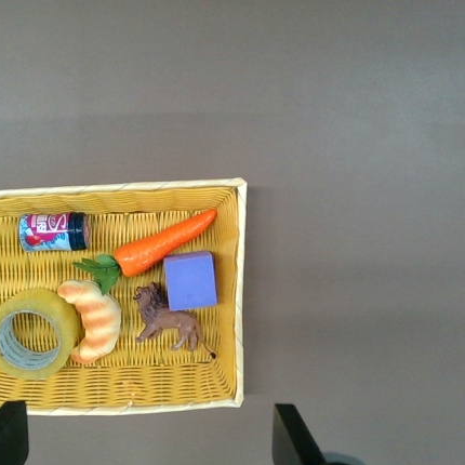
<question>Coming at the tape located at (x=20, y=361) from the side opposite the gripper: is that from the left or right in the image?
a. left b. right</question>
<answer>a. left</answer>
<question>A hand sweeping in sideways from the right side of the frame would come level with which one first, the striped croissant toy located at (x=101, y=313) or the tape located at (x=20, y=361)?
a. the tape b. the striped croissant toy</question>
<answer>b. the striped croissant toy</answer>
<question>If someone blew on the striped croissant toy located at (x=101, y=313) from the side facing away from the middle of the photo, which way would it drift in the image, right or left?
a. right b. left</question>
<answer>a. right</answer>
